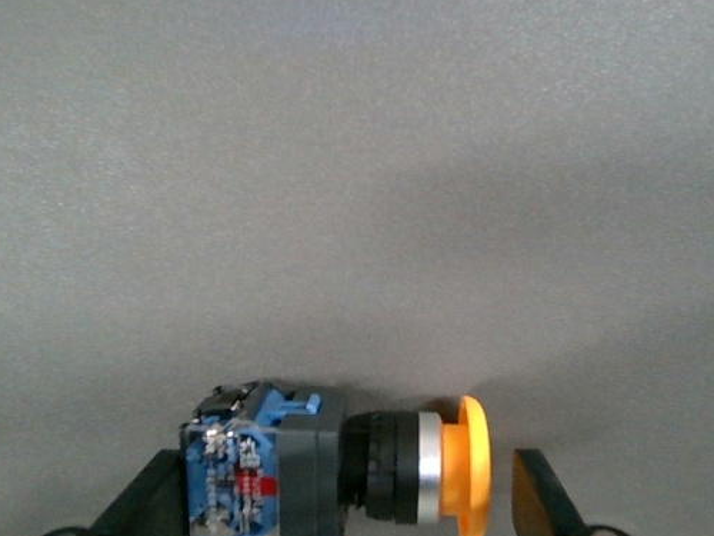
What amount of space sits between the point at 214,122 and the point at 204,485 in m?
0.09

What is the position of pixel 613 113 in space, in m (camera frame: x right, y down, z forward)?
(0.073, -0.044, 0.154)

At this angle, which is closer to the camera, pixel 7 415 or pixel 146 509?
pixel 146 509

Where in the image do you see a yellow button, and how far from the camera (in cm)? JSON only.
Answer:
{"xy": [344, 479], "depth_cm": 13.6}

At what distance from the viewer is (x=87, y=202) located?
0.15 meters

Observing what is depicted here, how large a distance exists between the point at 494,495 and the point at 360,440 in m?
0.06

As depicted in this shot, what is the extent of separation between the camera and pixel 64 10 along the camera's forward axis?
0.488 feet

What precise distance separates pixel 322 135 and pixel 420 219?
0.118 feet

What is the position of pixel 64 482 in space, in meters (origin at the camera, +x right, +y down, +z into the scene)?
(-0.086, 0.064, 0.165)

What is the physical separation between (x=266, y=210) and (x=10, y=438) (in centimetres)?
10.1

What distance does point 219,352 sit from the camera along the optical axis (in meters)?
0.16

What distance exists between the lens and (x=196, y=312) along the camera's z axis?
0.16 metres

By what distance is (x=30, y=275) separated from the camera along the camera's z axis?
0.16 m

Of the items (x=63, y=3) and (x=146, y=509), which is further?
(x=63, y=3)

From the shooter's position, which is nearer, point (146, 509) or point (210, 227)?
point (146, 509)

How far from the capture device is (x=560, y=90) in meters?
0.15

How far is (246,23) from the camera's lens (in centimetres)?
14.9

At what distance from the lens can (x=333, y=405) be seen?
144mm
